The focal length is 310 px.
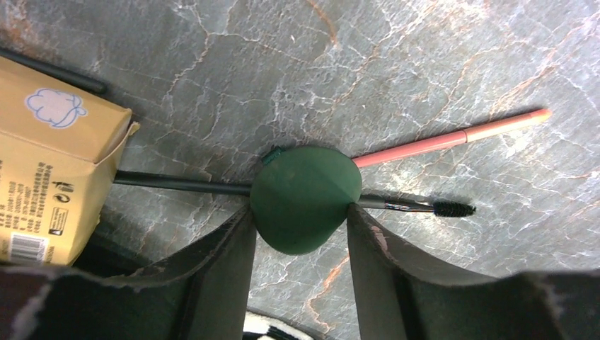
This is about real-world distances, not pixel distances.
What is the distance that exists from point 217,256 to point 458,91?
112 mm

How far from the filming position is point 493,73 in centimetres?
12.2

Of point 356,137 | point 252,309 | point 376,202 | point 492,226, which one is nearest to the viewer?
point 356,137

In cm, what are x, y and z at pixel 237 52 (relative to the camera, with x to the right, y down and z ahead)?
(-2.4, -4.2, 10.7)

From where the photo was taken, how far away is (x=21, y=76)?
9.0 cm

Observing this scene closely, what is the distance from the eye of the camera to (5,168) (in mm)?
85

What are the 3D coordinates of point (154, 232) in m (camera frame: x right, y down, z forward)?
(-0.076, 0.031, 0.154)

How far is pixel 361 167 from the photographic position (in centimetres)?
14.1

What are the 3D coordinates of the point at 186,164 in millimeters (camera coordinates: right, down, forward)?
(-51, -3, 132)

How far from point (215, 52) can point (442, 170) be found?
116mm

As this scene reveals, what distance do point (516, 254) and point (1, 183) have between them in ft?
0.85

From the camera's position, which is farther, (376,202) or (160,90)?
(376,202)

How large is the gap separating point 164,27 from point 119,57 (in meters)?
0.02

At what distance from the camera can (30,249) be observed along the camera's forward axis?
10.7cm

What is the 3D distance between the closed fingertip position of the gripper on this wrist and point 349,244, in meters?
0.03

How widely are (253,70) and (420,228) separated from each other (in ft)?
0.41

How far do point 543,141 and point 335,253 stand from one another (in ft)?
0.39

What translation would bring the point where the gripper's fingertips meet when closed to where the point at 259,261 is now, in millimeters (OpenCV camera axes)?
(-24, 33, 26)

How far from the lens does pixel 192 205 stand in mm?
146

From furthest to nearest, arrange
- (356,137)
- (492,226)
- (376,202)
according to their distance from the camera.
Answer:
(492,226) > (376,202) > (356,137)

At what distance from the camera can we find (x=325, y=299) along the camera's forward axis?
0.21m

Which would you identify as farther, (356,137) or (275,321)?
(275,321)

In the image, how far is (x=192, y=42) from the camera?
0.10 meters

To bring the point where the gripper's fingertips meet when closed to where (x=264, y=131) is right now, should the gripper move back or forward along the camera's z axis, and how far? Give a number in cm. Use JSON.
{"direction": "back", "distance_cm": 2.2}

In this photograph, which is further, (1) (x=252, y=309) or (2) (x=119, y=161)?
(1) (x=252, y=309)

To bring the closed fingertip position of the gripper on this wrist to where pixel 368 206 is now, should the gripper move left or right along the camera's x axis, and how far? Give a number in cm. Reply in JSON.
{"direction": "right", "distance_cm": 3.4}

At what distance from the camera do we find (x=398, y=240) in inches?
3.77
